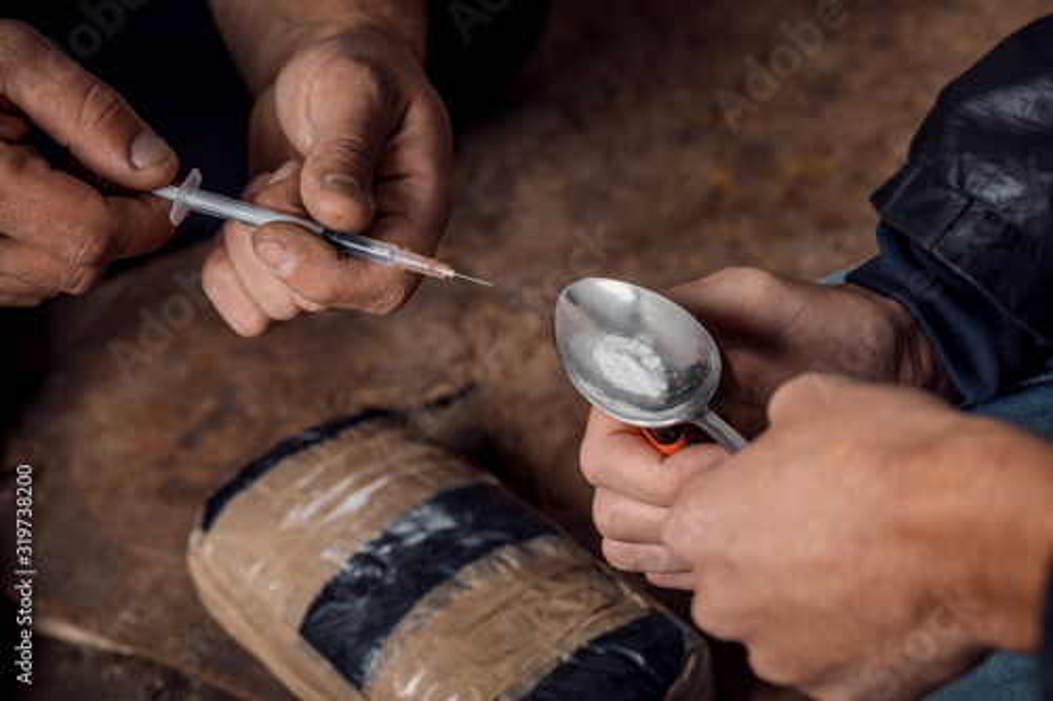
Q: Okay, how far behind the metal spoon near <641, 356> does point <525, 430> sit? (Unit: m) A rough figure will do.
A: approximately 0.22m
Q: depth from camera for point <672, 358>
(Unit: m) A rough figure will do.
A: approximately 0.42m
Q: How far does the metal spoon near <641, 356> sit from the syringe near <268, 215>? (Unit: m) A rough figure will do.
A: approximately 0.14m
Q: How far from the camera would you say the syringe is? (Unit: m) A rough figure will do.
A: approximately 0.44m
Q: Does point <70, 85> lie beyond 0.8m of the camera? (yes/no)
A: no
